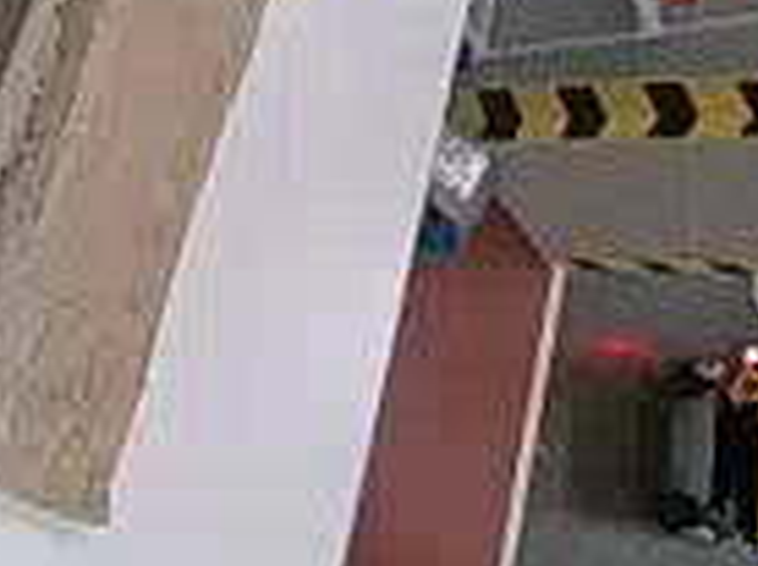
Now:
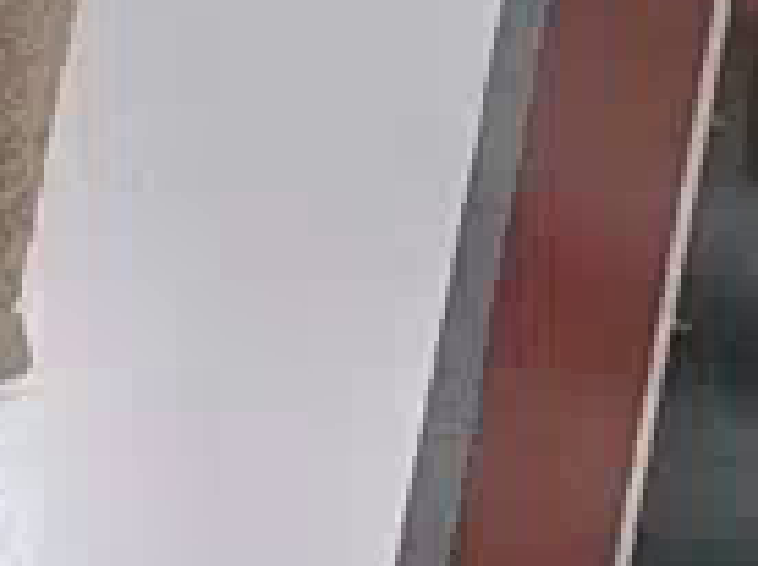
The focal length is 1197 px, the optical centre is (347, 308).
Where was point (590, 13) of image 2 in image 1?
[432, 349]
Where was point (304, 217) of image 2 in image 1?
[277, 465]
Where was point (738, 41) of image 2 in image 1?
[560, 382]
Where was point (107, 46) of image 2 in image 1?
[189, 353]
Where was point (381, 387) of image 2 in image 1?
out of view
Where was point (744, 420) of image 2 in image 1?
out of view
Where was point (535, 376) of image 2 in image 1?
out of view
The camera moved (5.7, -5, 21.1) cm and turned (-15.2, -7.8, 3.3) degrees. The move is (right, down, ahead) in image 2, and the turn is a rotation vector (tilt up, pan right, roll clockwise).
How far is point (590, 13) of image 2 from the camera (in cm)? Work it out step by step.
Match in image 1: (432, 349)
Lens distortion: small
Corrected for the turn = (432, 349) rotated by (15.2, 7.8, -3.3) degrees = (597, 13)
Disparity in x = 597 − 590 = 7 px, too small to triangulate
Estimated depth ≈ 237.4 cm
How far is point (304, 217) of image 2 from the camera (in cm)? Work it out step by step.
Match in image 1: (277, 465)
Lens distortion: small
Corrected for the turn = (277, 465) rotated by (15.2, 7.8, -3.3) degrees = (441, 144)
Disparity in x = 441 − 304 = 137 px
Pixels from centre = 441 − 347 = 94 px
Depth = (focal length × move right − pixels from centre × move ahead) / disparity = (1197 × 5.7 − 94 × 21.1) / 137 = (6822.9 − 1983.4) / 137 = 4839.5 / 137 = 35.3 cm
